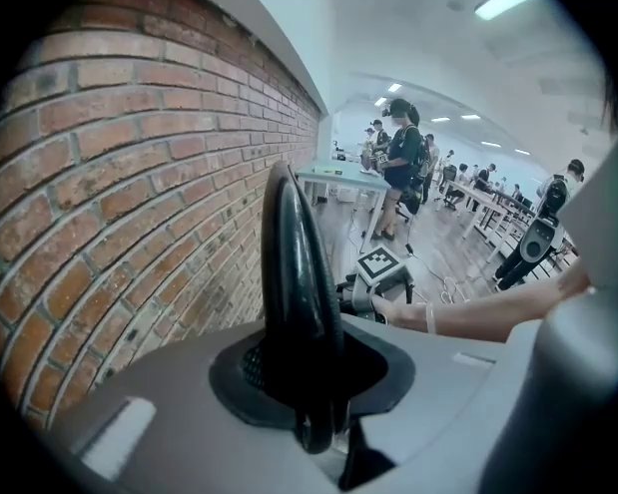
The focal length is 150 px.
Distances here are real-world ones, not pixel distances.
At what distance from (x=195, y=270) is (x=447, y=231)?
3420 mm

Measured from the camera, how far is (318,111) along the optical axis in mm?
1615

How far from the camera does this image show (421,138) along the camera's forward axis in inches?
38.67

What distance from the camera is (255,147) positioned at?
1.799 ft

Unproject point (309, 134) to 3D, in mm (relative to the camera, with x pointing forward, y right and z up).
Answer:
(1440, 11, 1262)

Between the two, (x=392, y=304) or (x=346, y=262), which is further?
(x=346, y=262)

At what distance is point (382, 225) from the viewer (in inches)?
66.96

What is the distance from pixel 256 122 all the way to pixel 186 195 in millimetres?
445

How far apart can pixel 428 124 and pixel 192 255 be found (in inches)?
217.30

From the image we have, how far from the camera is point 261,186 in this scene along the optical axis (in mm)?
685

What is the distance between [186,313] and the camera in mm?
345

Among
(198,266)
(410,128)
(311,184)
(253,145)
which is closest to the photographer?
(198,266)

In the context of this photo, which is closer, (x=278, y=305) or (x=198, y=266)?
(x=278, y=305)

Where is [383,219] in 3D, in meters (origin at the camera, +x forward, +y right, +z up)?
(1.639, 0.877, 0.325)

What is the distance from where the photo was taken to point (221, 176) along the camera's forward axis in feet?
1.347

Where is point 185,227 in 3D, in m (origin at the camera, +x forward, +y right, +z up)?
(0.321, -0.317, 0.049)

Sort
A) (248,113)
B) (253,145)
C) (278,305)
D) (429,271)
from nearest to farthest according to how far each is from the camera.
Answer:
1. (278,305)
2. (248,113)
3. (253,145)
4. (429,271)

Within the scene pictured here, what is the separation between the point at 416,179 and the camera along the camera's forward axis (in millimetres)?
1240

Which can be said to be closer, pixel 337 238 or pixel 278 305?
pixel 278 305

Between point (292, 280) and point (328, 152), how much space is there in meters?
2.510

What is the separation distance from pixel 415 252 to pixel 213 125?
211.8 centimetres

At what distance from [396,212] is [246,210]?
8.025 ft

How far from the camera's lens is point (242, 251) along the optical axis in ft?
2.056
